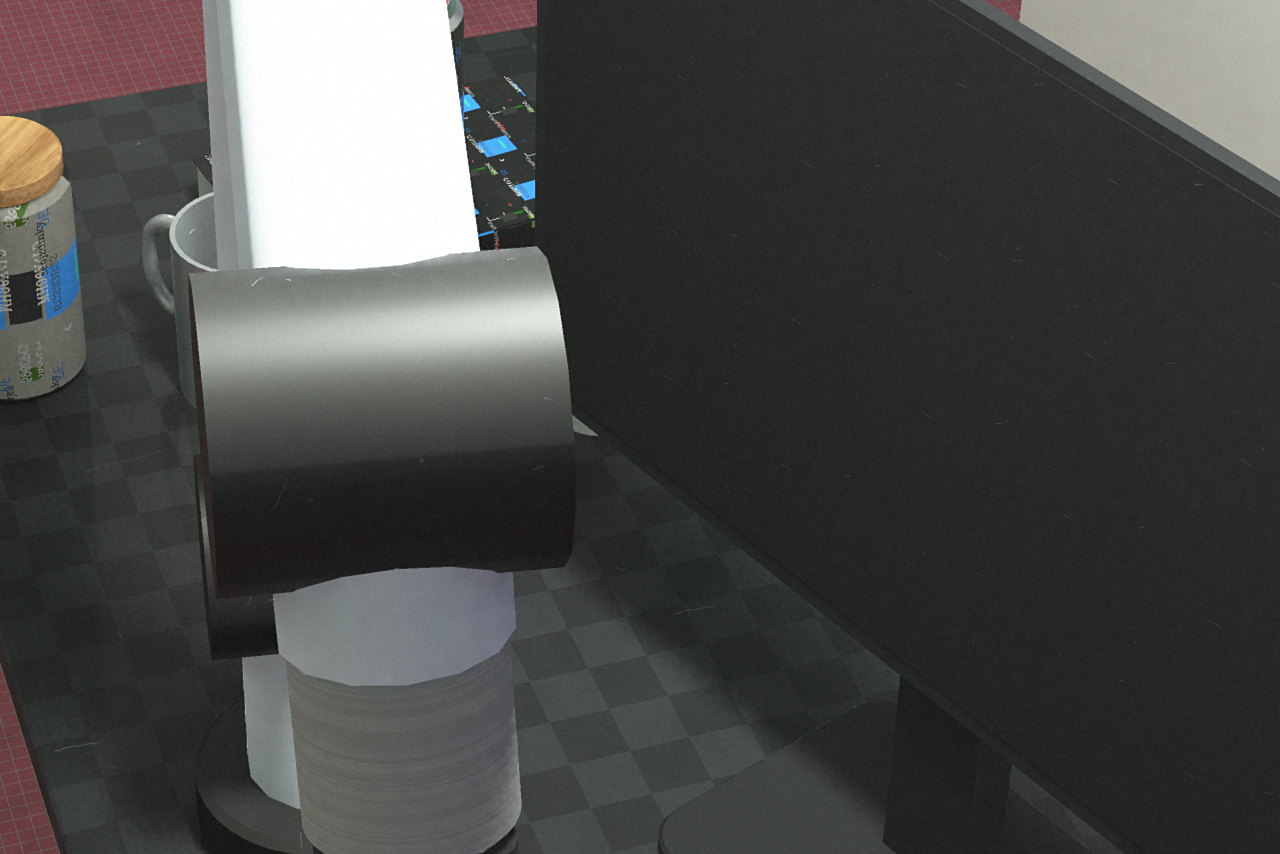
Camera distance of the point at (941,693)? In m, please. 1.59m
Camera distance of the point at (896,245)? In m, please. 1.48m
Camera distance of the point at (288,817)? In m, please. 1.67m
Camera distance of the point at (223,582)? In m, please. 0.99m
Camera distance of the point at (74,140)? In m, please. 2.18m
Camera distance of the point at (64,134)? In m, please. 2.18m
